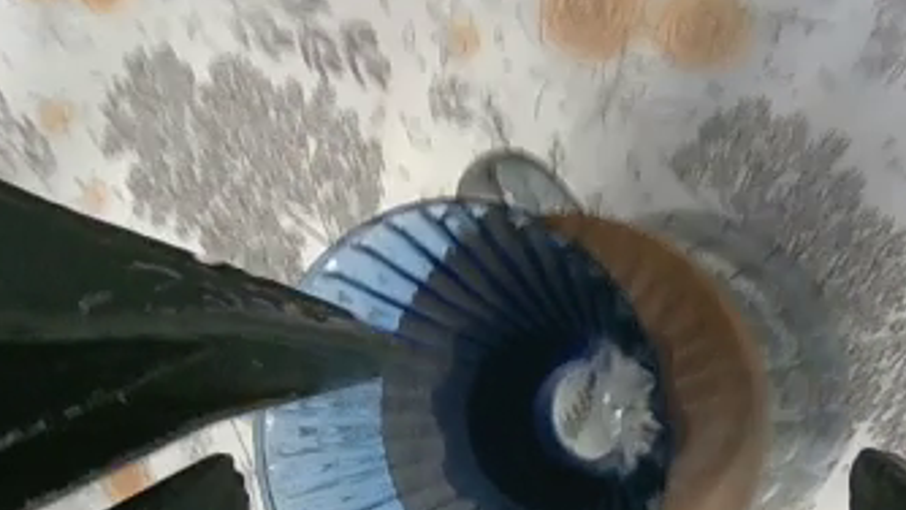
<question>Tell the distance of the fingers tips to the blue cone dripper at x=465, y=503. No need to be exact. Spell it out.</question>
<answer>Eleven centimetres</answer>
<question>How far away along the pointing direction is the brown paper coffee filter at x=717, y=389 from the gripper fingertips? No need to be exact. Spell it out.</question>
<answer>Six centimetres</answer>
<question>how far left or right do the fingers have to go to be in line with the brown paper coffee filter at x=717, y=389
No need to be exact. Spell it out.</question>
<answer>Right by four centimetres</answer>
